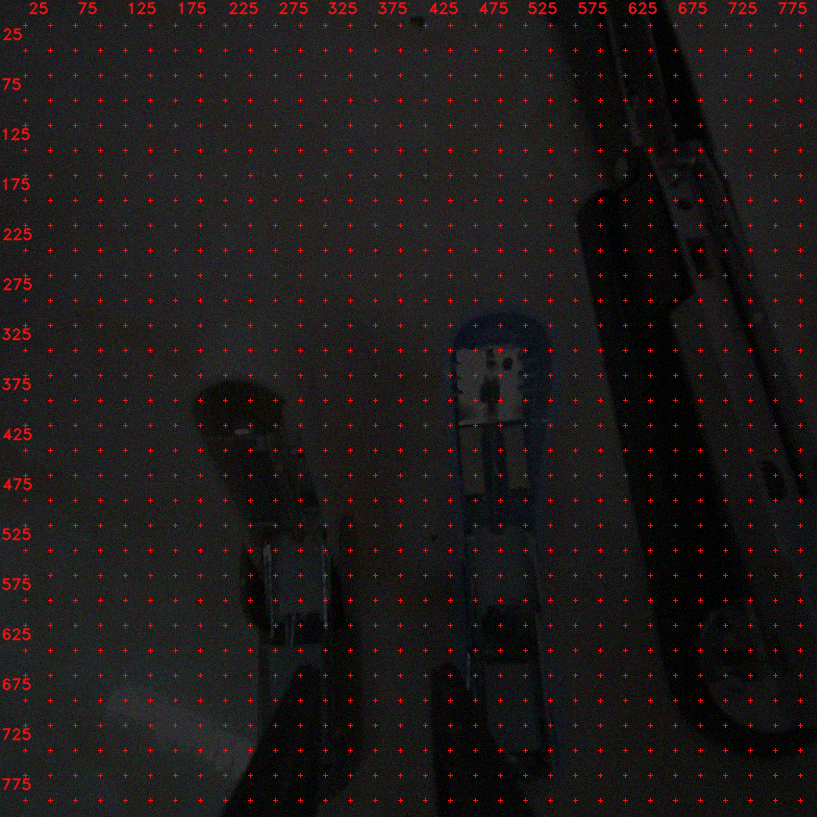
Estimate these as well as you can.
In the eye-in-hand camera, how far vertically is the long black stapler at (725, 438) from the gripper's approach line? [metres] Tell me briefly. Move 0.032 metres up.
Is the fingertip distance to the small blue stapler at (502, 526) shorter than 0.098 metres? Yep.
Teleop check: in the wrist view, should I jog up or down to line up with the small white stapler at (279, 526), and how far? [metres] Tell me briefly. 0.015 metres up.
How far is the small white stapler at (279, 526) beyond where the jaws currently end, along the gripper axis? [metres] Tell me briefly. 0.030 metres from the fingertips.
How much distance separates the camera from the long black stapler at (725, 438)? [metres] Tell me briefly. Around 0.115 metres.
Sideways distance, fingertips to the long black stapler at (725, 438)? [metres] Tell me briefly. For the long black stapler at (725, 438): 0.087 metres to the right.
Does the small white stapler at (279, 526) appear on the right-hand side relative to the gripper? Nope.
